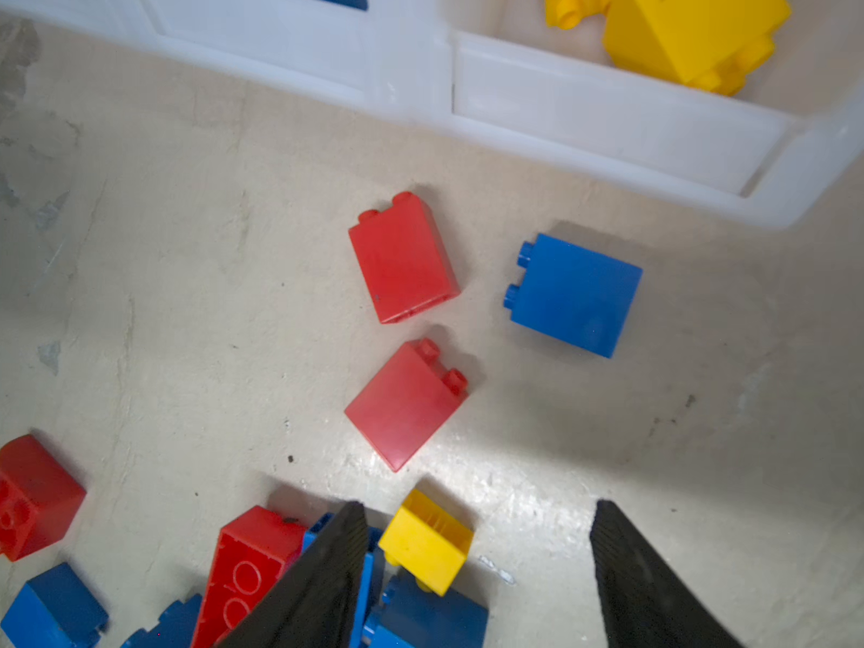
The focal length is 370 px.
> If the robot exchanged the positions of the yellow brick @ 426,543 and the blue brick @ 573,295, would the blue brick @ 573,295 appear on the left or right of the yellow brick @ 426,543?
left
> Suppose the blue lego @ 415,619 is dragged straight away from the blue brick @ 573,295. Which way does it move in the camera's view, right or left?
left
